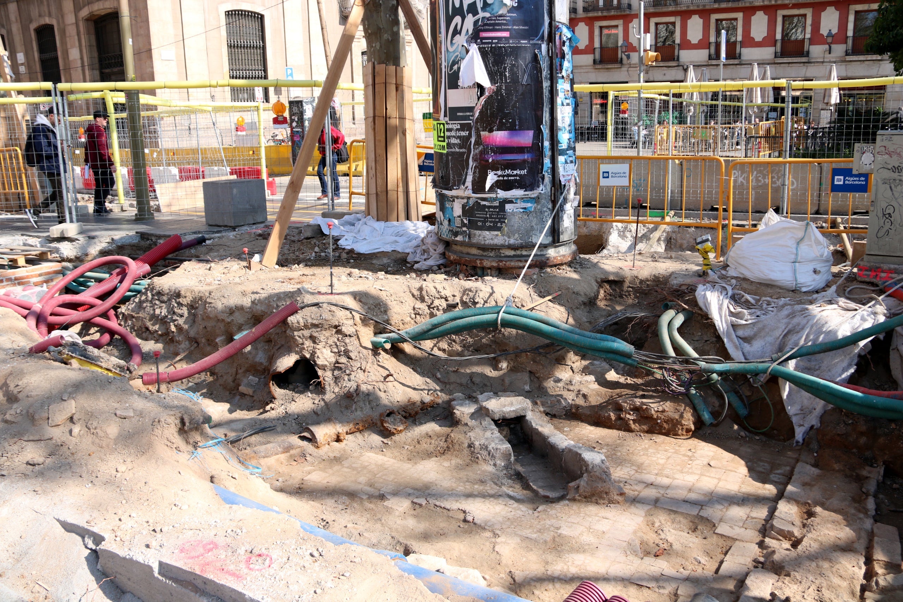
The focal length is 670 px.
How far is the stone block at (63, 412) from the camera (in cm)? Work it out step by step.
Edges: (73, 399), (49, 426)
Actual size: about 22.0 cm
Apparent size = sqrt((73 - 49)^2 + (426 - 399)^2) = 36 px
Distance = focal length * actual size / apparent size = 670 * 22.0 / 36 = 409.4 cm
